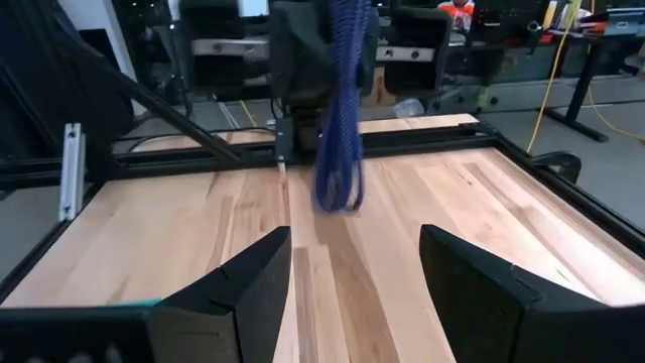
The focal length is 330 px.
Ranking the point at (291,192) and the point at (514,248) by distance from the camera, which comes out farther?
The point at (291,192).
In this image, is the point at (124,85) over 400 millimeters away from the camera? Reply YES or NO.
YES.
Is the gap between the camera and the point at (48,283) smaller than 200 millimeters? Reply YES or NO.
NO.
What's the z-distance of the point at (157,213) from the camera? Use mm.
475 millimeters.
